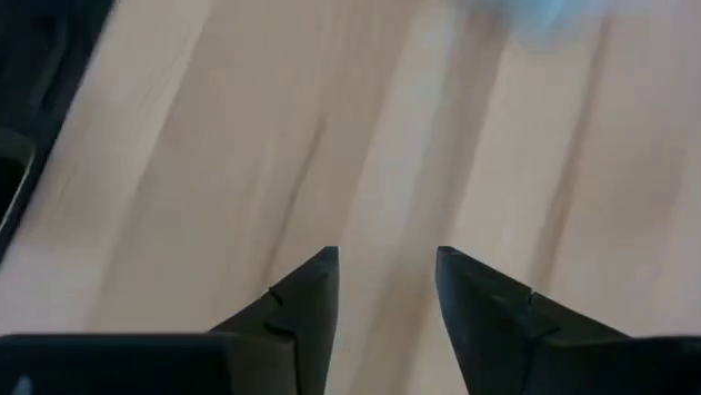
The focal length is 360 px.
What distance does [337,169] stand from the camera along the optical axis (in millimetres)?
161

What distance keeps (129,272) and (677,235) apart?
0.792 ft

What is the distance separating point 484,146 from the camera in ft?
0.54

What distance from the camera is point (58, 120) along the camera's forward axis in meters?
0.16

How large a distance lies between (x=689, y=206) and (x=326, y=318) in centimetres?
17.9

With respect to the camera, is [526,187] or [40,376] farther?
[526,187]

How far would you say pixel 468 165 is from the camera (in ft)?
0.53

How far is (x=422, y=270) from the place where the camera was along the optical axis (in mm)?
155

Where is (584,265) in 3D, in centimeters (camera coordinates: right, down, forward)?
(10.3, 3.0, 15.6)

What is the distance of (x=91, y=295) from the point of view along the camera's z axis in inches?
5.97

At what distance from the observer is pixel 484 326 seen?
0.245 feet

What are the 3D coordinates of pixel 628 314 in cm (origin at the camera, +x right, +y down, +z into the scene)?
(12.0, 5.0, 15.3)

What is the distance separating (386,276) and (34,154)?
0.531 ft

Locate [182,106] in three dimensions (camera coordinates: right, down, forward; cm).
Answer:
(-7.7, -4.2, 16.4)

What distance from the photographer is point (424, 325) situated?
0.15m

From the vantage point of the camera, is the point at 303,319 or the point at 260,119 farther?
the point at 260,119

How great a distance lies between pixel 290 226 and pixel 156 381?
121 millimetres

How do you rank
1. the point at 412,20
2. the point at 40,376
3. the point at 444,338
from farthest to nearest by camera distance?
the point at 412,20, the point at 444,338, the point at 40,376

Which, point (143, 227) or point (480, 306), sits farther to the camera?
point (143, 227)

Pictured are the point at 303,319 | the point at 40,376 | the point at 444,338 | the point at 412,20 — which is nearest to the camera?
the point at 40,376

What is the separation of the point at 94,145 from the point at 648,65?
0.854ft

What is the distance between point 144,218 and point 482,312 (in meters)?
0.14

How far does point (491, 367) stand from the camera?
0.238 ft
